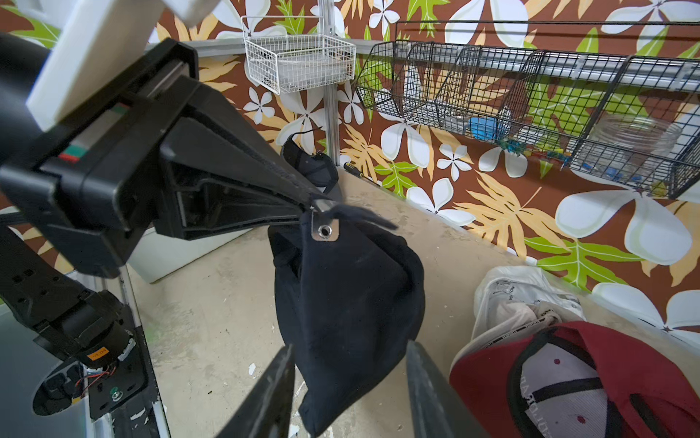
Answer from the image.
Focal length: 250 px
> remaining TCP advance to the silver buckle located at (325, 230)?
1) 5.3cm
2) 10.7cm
1
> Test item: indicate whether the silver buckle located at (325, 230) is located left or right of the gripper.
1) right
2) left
2
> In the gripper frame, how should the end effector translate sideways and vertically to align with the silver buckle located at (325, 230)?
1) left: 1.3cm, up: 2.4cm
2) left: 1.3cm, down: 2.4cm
1
